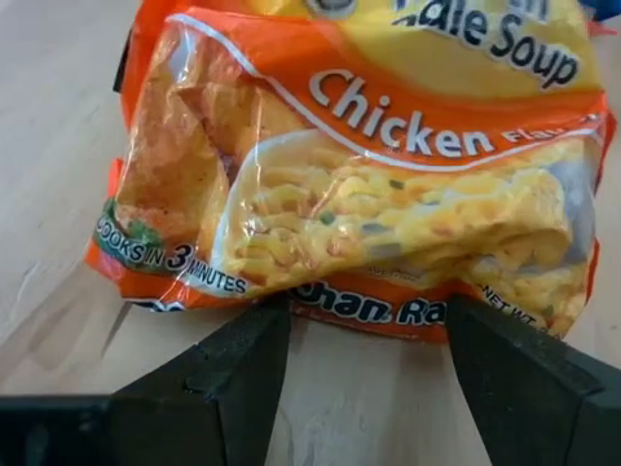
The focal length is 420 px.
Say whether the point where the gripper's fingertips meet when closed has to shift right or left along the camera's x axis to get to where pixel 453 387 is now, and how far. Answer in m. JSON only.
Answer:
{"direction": "right", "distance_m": 0.023}

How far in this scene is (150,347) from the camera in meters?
0.102

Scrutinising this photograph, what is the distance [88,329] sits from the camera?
102 millimetres

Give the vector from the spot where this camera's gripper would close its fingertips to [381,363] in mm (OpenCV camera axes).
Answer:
(3, 15, 2)

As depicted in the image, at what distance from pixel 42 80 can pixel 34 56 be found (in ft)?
0.038

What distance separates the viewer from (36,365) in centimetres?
9.6

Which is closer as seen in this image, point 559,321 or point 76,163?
point 559,321

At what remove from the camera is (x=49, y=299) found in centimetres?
10.4

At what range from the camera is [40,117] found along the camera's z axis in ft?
0.419

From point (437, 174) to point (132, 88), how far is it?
0.070 metres

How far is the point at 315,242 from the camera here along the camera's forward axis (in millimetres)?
85

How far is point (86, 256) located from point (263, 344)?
59mm

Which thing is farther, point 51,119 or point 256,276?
point 51,119

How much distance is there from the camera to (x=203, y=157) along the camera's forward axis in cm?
9.0

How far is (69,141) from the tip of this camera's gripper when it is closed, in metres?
0.099

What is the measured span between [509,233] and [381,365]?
0.049m

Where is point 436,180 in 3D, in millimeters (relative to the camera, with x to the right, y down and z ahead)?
(27, -11, 88)

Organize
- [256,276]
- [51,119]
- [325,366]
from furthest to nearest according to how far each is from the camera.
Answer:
[51,119] > [325,366] > [256,276]

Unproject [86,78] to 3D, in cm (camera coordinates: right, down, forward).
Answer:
(-7.2, -5.0, 13.8)

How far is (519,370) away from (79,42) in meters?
0.163

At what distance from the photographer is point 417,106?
0.091 metres

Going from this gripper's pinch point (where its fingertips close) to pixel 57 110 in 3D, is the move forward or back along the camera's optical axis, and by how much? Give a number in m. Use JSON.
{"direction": "forward", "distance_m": 0.021}

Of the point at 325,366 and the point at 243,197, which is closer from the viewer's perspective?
the point at 243,197

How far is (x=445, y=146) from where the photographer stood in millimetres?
91

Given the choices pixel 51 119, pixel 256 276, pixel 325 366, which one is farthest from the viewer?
pixel 51 119

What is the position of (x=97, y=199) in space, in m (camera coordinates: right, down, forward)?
(-0.058, -0.009, 0.118)

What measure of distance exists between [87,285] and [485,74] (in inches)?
4.21
